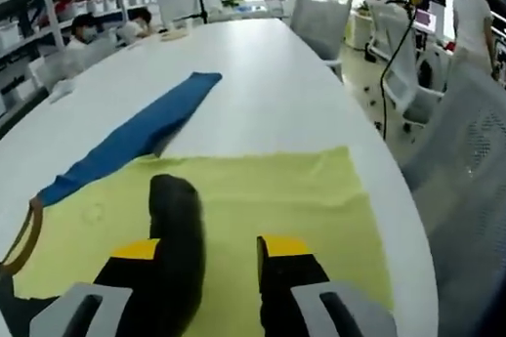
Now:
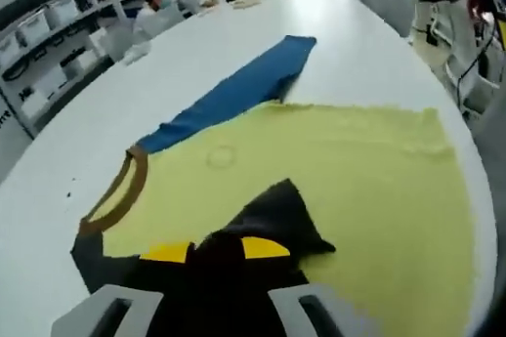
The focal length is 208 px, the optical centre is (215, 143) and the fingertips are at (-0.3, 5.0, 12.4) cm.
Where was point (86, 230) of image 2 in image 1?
[2, 272]
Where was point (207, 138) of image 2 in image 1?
[87, 194]
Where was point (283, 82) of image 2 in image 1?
[160, 134]
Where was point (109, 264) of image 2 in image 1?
[19, 303]
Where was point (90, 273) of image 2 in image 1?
[7, 309]
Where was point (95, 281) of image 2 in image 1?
[11, 317]
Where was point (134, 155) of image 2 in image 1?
[33, 207]
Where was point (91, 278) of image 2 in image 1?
[8, 314]
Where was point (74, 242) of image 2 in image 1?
out of view
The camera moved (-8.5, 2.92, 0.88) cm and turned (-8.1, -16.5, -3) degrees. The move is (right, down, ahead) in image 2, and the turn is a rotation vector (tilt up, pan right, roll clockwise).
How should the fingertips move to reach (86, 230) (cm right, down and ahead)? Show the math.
Same point in image 1: (2, 272)
Lens distortion: too large to triangulate
Depth by eye ~ 20.1 cm
Right of the camera ~ -15.7 cm
Down from the camera ~ 10.5 cm
From the fingertips = (right, down, depth) - fingertips = (-15.7, 10.5, 20.1) - (-0.3, 5.0, 12.4) = (-15.4, 5.5, 7.7) cm
Between the fingers? no
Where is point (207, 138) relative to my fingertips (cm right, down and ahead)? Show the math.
Same point in image 1: (87, 194)
Lens distortion: too large to triangulate
Depth by eye ~ 25.9 cm
Right of the camera = (x - centre x) * depth / focal length = (207 - 215) * 25.9 / 208 = -1.0 cm
Down from the camera = (y - centre y) * depth / focal length = (138 - 143) * 25.9 / 208 = -0.6 cm
From the fingertips = (right, down, depth) - fingertips = (-1.0, -0.6, 25.9) - (-0.3, 5.0, 12.4) = (-0.7, -5.6, 13.5) cm
Between the fingers? no
